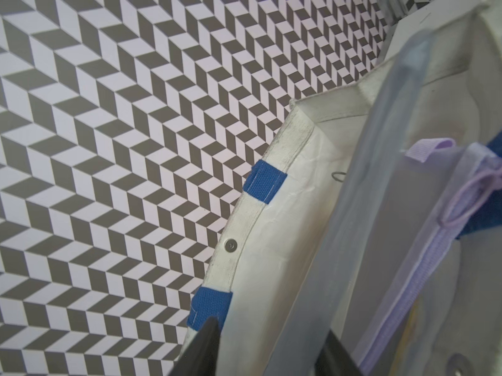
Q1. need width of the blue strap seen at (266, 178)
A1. about 0.035 m

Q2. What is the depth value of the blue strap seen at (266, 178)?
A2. about 0.227 m

